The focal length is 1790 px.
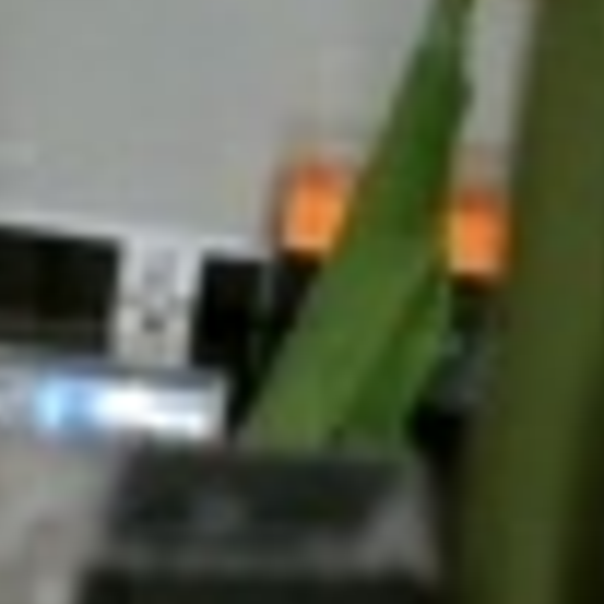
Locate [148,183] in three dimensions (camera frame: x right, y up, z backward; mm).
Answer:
(-33, 26, -396)

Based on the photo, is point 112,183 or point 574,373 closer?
point 574,373

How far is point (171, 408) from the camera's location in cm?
55.0

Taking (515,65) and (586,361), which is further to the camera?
(515,65)

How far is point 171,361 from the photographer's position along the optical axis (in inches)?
21.96

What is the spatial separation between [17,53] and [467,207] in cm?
10.0

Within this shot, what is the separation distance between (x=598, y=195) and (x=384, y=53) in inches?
12.72

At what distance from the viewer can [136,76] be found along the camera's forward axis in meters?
0.383

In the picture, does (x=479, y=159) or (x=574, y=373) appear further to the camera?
(x=479, y=159)

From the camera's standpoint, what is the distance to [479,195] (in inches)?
15.26

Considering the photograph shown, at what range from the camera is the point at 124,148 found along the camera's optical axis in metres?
0.392

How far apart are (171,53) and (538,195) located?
0.324 m

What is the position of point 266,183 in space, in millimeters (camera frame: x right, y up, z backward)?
(-8, 26, -395)

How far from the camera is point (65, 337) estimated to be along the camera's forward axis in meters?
0.561

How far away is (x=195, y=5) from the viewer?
37.5 centimetres

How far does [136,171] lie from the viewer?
39.5cm

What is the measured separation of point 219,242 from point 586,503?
1.114 ft
